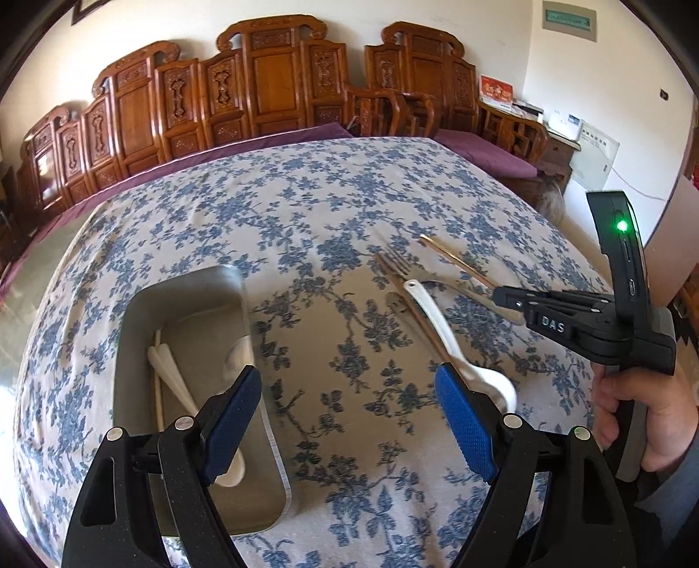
**Question:** tray visible?
**Answer:** yes

